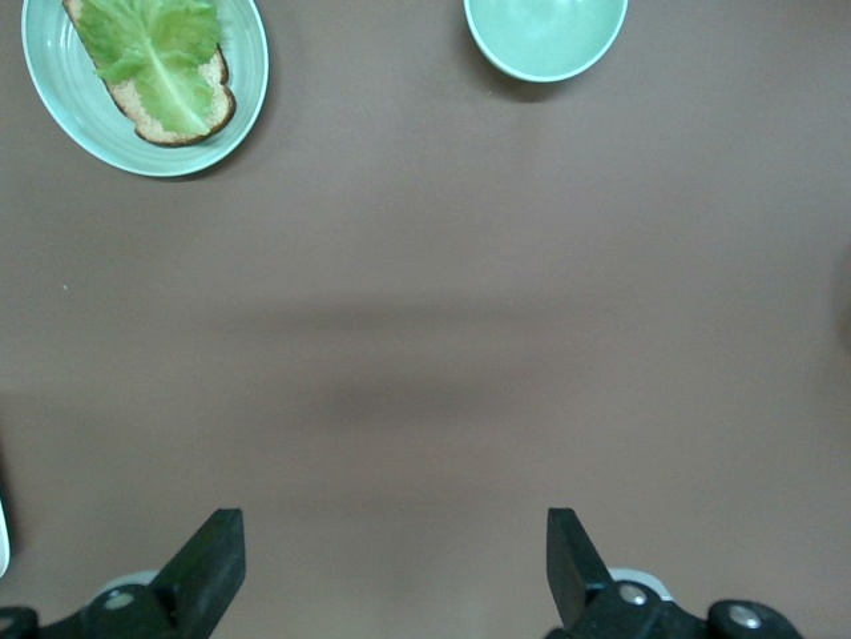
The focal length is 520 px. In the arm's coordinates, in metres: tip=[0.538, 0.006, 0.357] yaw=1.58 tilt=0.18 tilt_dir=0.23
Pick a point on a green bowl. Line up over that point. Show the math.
Green bowl: pixel (545, 32)
Where the gripper would land: (404, 294)
Gap right in the image ≈ 0.132 m
Gap up in the image ≈ 0.233 m
Image right, in the arm's axes = (cos(yaw), sin(yaw)) = (cos(1.58), sin(1.58)) = (-0.009, 1.000)
Image up, in the arm's axes = (-sin(yaw), cos(yaw)) = (-1.000, -0.009)
Move = gap right × image right + gap up × image up = 0.132 × (-0.009, 1.000) + 0.233 × (-1.000, -0.009) = (-0.234, 0.130) m
New position = tip + move = (0.538, 0.006) + (-0.234, 0.130) = (0.304, 0.136) m
Length of the move = √((-0.234)² + 0.130²) = 0.268 m
Already lined up (within 0.02 m)? 0.268 ≥ 0.02, so no
